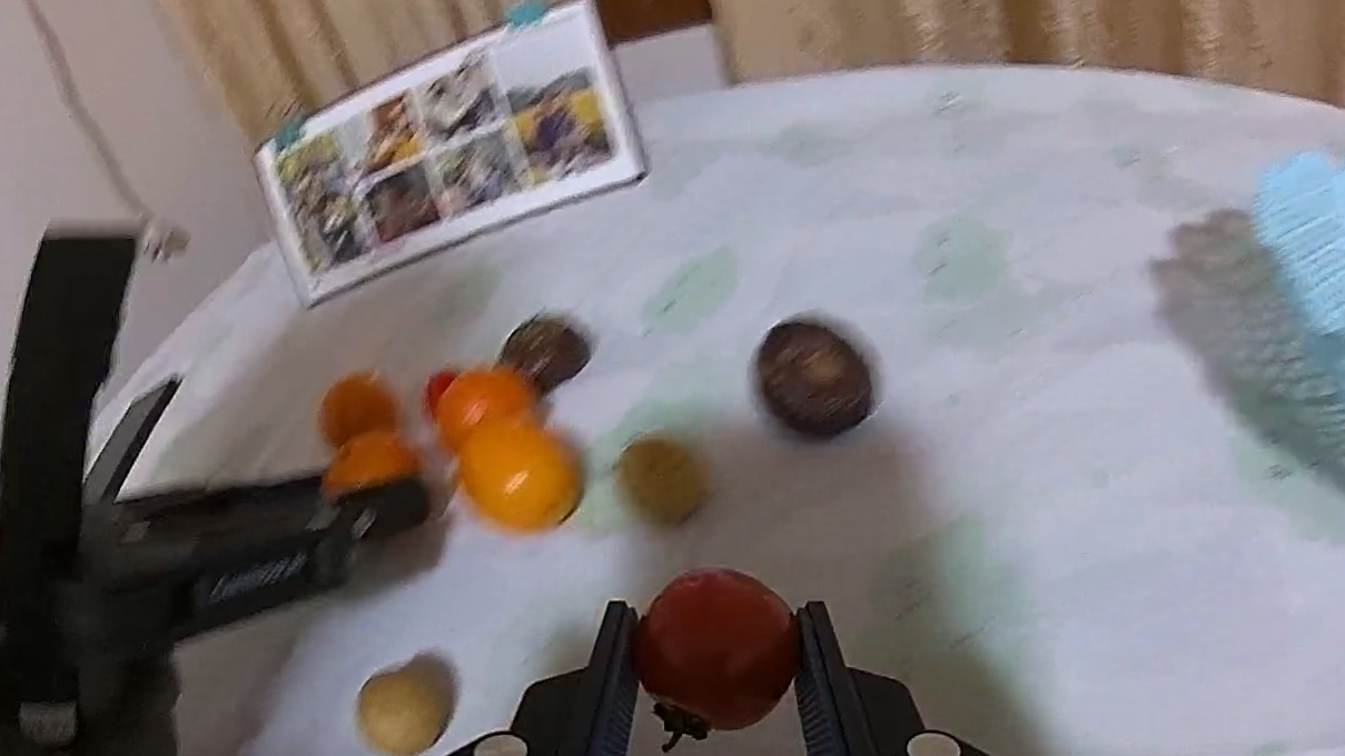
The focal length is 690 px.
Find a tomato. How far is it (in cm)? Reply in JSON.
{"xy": [715, 646], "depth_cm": 10.6}
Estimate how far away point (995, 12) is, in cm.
58.9
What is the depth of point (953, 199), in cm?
32.2
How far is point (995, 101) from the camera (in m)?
0.408
